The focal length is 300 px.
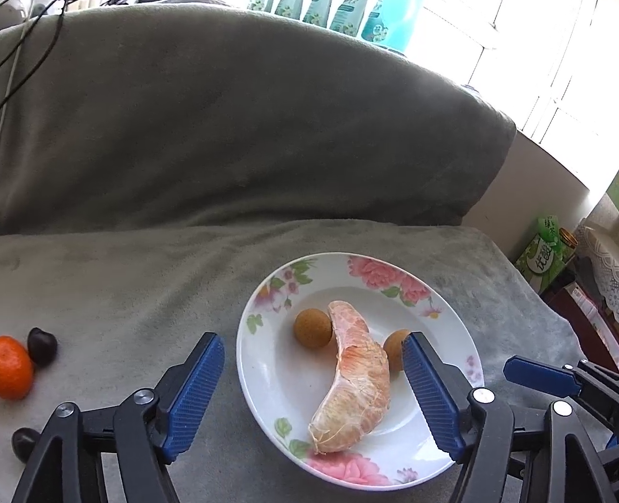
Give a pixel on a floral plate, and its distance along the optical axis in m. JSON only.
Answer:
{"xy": [414, 446], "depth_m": 0.147}

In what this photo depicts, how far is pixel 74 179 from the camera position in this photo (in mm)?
205

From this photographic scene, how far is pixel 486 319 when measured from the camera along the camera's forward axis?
0.279 m

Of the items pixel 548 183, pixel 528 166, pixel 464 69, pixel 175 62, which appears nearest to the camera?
pixel 175 62

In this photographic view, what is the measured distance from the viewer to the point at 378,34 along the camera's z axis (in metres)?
0.500

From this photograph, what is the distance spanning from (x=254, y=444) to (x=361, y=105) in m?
0.298

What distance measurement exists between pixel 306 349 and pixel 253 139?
189mm

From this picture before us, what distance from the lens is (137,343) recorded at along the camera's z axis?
0.542 ft

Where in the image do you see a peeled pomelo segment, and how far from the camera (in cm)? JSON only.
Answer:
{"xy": [358, 386], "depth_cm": 15.4}

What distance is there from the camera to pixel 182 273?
21.7cm

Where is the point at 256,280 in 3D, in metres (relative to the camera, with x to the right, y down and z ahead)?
(-0.043, 0.023, 0.237)

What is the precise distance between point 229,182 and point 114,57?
167mm

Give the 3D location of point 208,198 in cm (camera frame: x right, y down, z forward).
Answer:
(-10.1, -5.4, 28.2)

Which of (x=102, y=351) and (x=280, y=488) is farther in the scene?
(x=102, y=351)

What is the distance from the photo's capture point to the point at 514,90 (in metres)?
1.197

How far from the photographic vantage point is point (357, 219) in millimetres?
343

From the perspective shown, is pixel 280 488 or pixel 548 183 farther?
pixel 548 183

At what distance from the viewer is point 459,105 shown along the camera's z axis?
0.297m

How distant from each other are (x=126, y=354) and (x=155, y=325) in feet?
0.097

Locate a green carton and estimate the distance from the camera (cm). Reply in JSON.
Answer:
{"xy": [543, 258], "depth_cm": 58.0}
